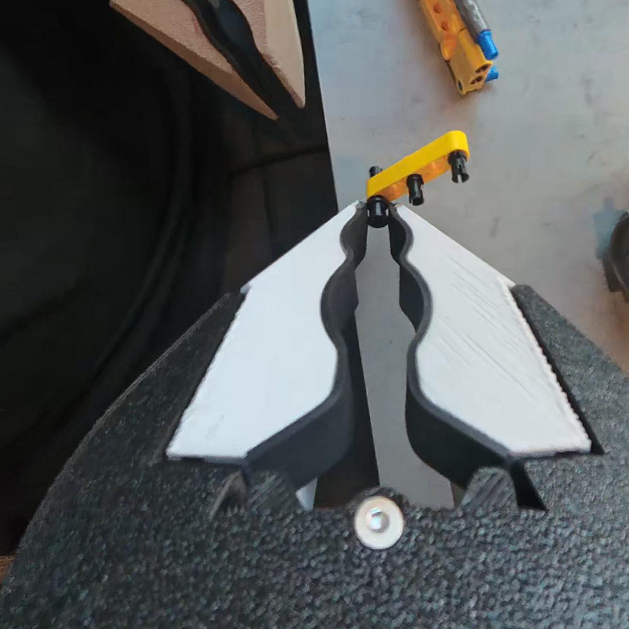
Q: camera distance: pixel (466, 232) less than pixel (28, 420)?
A: Yes.
Q: How far is pixel (320, 263) located from pixel (121, 211) (mm)? Just the number.
A: 127
Q: Tell me: pixel (320, 263) or pixel (483, 2), which is nearer the camera?
A: pixel (320, 263)
Q: Of pixel (117, 1) and pixel (121, 211), is the latter farther from the camera?
A: Yes.
Q: Estimate the camera's range to pixel (509, 4). Answer in mm. Just the number.
A: 147
Q: How far does pixel (509, 4) sit from pixel (483, 2) (mm)? Just the number.
A: 11
